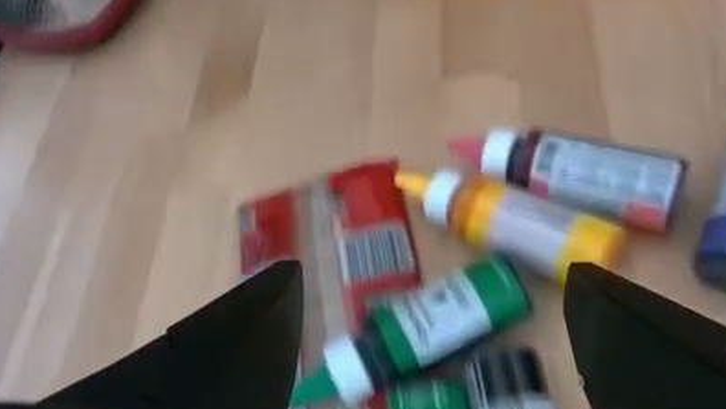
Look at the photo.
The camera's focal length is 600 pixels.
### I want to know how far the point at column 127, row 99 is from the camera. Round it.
Roughly 47 cm.

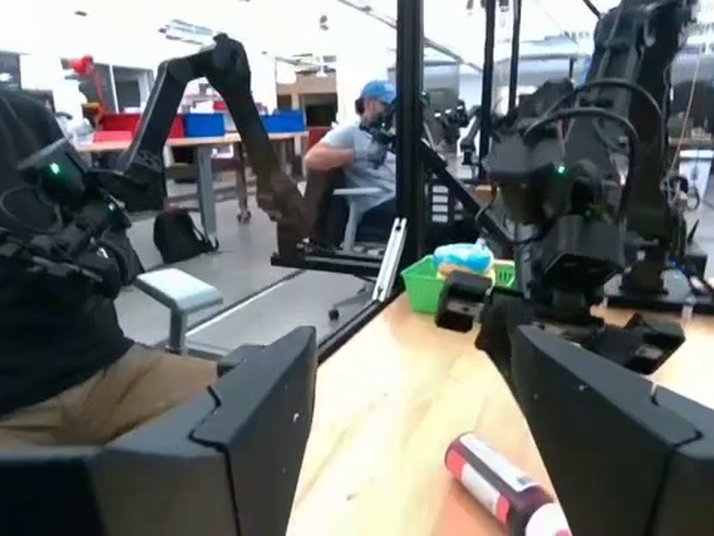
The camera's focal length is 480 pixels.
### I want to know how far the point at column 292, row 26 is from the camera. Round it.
Roughly 479 cm.

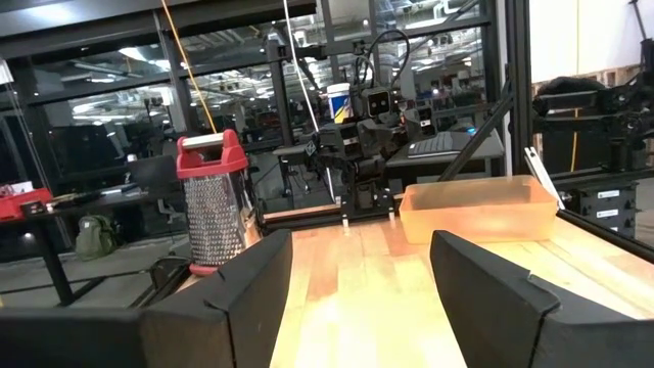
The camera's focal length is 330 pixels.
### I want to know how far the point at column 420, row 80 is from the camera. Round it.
Roughly 349 cm.

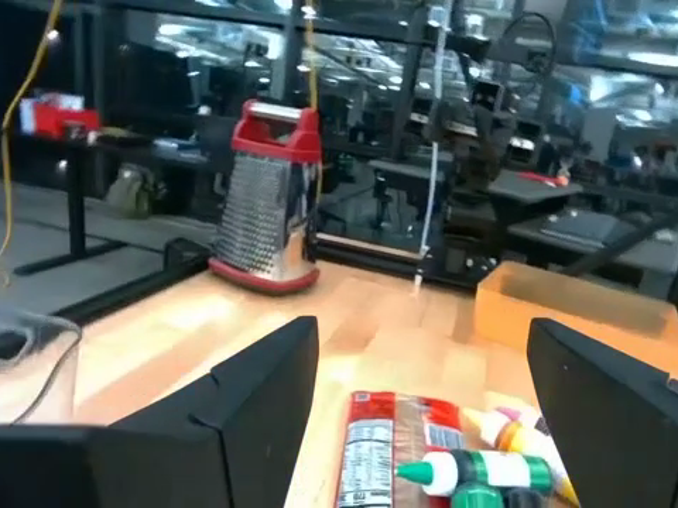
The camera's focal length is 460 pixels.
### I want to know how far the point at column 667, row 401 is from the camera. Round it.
Roughly 6 cm.

